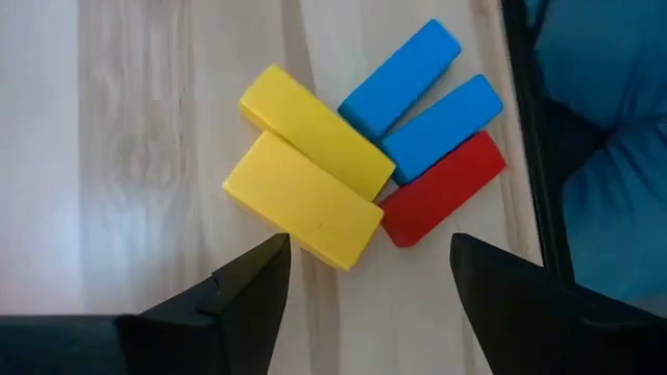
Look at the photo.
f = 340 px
- If the red block at (427,199) is to end up where the yellow block at (278,104) is now, must it go right or left in the camera view?
- Left
- If you stood facing the lens, would the red block at (427,199) be on your right compared to the yellow block at (278,104)?
- No
